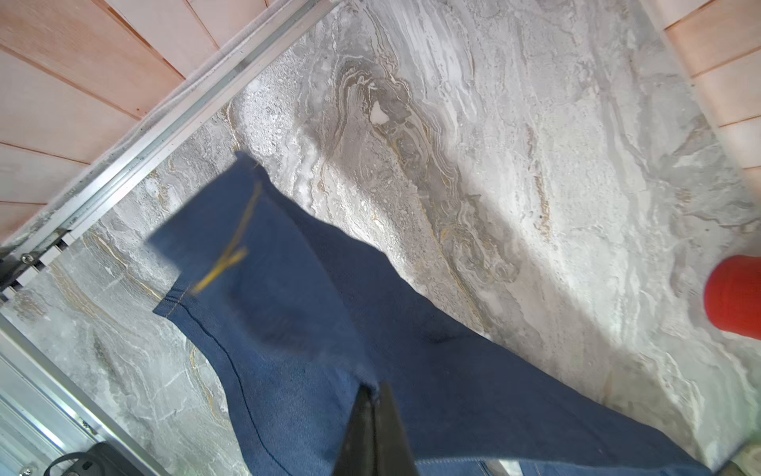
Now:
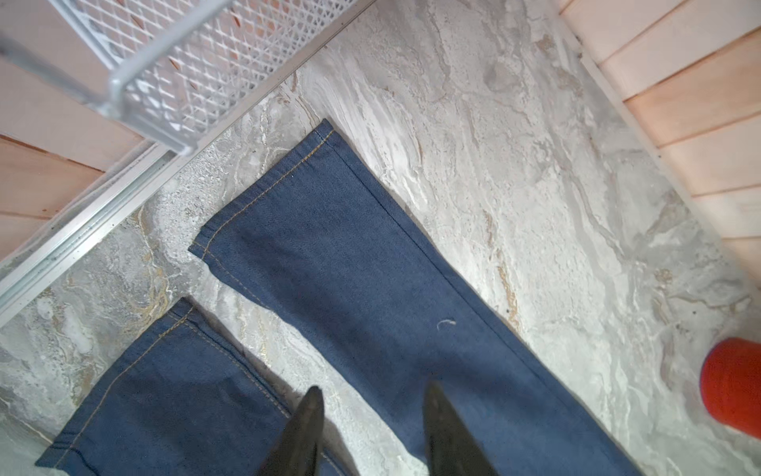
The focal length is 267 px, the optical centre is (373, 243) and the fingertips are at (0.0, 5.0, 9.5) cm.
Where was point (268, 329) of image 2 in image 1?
[335, 218]
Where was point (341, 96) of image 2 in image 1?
[404, 8]
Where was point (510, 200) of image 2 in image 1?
[551, 116]
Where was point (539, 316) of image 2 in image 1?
[568, 223]
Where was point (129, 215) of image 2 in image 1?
[219, 110]
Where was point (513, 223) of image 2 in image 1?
[551, 138]
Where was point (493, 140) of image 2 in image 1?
[540, 57]
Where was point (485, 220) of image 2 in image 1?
[527, 133]
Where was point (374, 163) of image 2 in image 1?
[431, 74]
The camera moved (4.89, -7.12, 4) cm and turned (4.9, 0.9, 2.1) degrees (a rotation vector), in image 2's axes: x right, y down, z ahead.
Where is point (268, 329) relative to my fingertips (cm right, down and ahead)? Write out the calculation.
Match in image 1: (335, 218)
Lens distortion: small, but non-square pixels can throw off triangulation
Depth: about 23.8 cm
Right of the camera: about -9.4 cm
Down from the camera: about 7.2 cm
From the fingertips = (right, down, depth) - fingertips = (-9.4, 7.2, 23.8) - (0.0, 5.0, 9.5) = (-9.4, 2.2, 14.3) cm
Between the fingers? no
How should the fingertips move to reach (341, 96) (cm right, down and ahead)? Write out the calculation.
Match in image 1: (404, 8)
Lens distortion: small, but non-square pixels can throw off triangulation
Depth: about 24.6 cm
Right of the camera: about -3.0 cm
Down from the camera: about -12.7 cm
From the fingertips = (right, down, depth) - fingertips = (-3.0, -12.7, 24.6) - (0.0, 5.0, 9.5) = (-3.0, -17.7, 15.1) cm
Between the fingers? no
